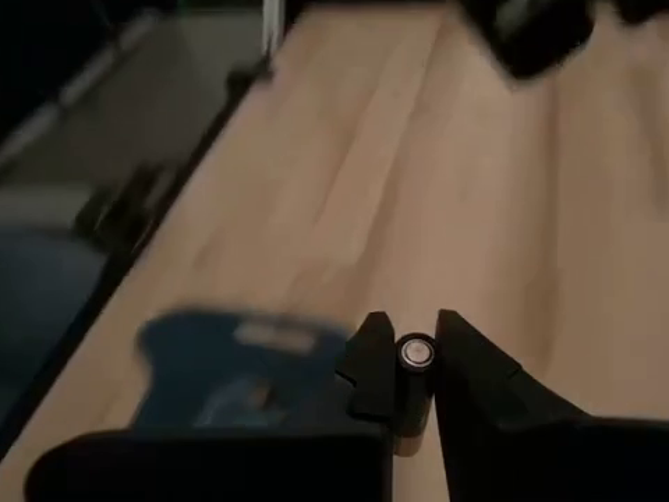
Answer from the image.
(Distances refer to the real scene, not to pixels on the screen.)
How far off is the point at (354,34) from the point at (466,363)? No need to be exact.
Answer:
about 22 inches
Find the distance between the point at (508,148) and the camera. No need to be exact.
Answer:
about 15 inches
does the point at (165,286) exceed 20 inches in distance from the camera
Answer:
no
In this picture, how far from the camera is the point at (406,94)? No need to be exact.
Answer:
about 18 inches
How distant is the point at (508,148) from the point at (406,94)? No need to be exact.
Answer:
about 5 inches
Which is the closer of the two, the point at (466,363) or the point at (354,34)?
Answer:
the point at (466,363)
